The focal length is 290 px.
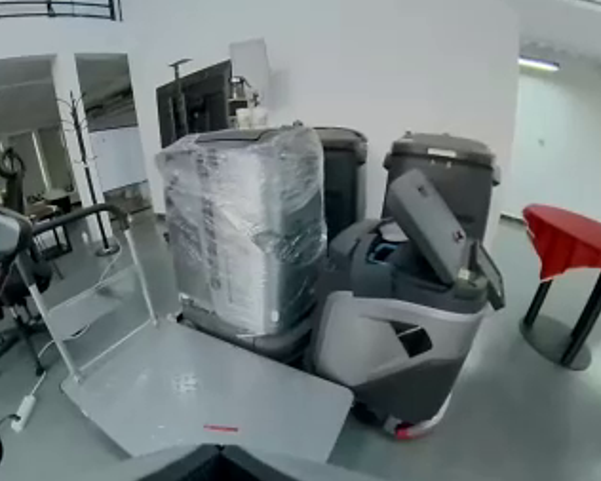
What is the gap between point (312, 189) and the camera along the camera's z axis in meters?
1.235

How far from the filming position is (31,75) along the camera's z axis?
8.663ft

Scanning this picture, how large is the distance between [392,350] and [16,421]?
1600mm

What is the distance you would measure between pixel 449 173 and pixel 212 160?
41.72 inches

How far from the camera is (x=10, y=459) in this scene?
1.831 feet

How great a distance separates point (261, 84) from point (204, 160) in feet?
4.763

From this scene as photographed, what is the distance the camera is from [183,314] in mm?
1427

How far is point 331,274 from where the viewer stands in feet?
3.228

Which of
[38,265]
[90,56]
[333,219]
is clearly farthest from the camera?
[90,56]

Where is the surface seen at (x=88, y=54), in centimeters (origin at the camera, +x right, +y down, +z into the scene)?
(-229.9, -238.2, 263.6)

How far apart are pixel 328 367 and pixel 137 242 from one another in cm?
283.0

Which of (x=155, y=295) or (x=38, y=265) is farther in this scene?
(x=155, y=295)

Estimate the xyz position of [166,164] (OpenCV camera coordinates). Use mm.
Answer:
(-559, -349, 1162)

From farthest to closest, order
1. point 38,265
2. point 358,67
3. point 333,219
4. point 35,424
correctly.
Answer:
point 358,67, point 333,219, point 38,265, point 35,424

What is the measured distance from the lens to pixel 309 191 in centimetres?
120.8

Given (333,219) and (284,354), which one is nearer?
(284,354)

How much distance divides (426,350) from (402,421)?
0.340 metres

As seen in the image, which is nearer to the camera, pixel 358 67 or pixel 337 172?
pixel 337 172

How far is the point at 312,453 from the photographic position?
736mm

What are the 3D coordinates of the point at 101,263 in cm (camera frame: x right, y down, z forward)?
(-196.2, 16.6, 242.9)

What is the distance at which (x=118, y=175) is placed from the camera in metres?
3.656

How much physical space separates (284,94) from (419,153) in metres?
1.481

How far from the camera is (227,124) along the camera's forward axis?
239.4cm
